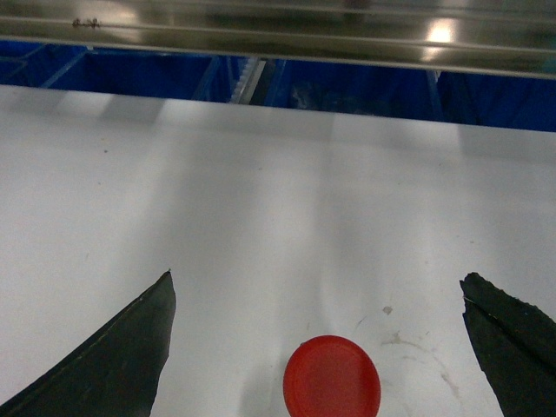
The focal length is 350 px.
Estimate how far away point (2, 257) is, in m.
0.247
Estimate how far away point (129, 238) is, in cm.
25.3
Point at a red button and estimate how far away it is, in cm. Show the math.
Position in the image: (331, 377)
Opposite edges: (284, 376), (377, 376)
Size in pixels = 377 - 284 = 93 px
Actual size ≈ 3.6 cm
Depth = focal length × actual size / size in pixels = 350 × 3.6 / 93 = 13.5 cm
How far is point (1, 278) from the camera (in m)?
0.239
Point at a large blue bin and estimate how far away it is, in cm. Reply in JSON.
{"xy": [311, 86], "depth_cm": 96.6}
